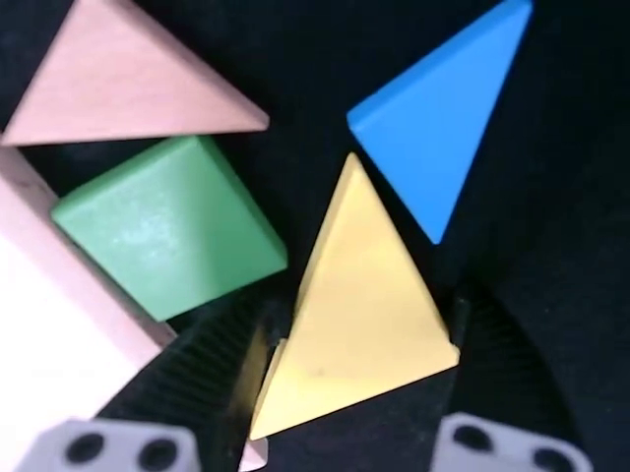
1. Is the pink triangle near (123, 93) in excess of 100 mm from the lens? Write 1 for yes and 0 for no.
0
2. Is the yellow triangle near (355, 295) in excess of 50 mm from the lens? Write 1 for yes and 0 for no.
1
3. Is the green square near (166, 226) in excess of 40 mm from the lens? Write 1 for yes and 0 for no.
1
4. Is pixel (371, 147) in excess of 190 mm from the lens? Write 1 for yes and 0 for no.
0
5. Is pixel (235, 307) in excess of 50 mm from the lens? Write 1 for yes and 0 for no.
1
